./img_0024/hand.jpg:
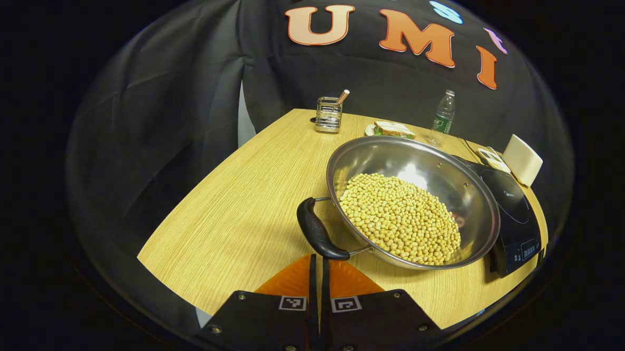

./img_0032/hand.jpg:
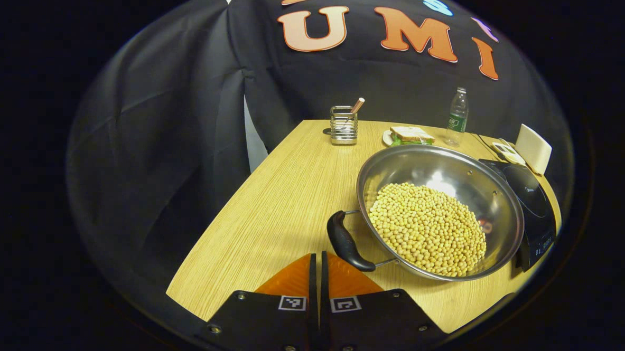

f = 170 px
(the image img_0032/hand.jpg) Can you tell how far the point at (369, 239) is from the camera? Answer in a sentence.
Seen from the camera, the point at (369, 239) lies at a depth of 20.5 cm.

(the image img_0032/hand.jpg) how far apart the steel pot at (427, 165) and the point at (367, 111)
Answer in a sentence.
From the steel pot at (427, 165) to the point at (367, 111) it is 51.2 cm.

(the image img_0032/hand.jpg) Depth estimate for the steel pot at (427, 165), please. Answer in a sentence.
The camera is separated from the steel pot at (427, 165) by 26.9 cm.

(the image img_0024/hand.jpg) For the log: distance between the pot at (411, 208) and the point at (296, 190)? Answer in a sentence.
distance from the pot at (411, 208) to the point at (296, 190) is roughly 18.7 cm

